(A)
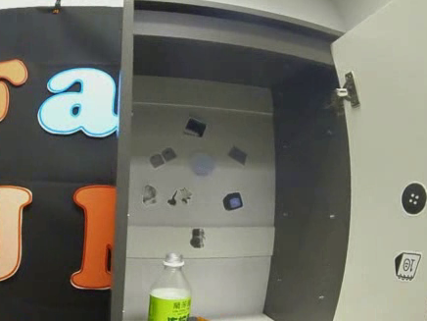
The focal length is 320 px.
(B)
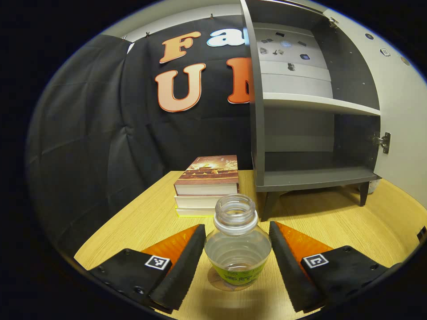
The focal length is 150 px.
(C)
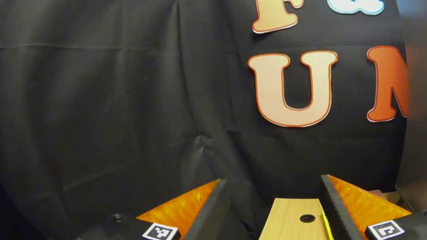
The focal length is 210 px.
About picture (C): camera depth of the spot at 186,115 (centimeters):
88.3
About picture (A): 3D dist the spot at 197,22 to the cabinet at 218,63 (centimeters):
13.6
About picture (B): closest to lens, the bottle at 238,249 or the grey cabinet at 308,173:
bottle
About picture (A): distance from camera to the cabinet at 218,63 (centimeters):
58.6
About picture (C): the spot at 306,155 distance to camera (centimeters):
72.6
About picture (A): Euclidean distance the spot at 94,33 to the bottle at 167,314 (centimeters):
95.3
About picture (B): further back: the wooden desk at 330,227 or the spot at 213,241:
wooden desk at 330,227
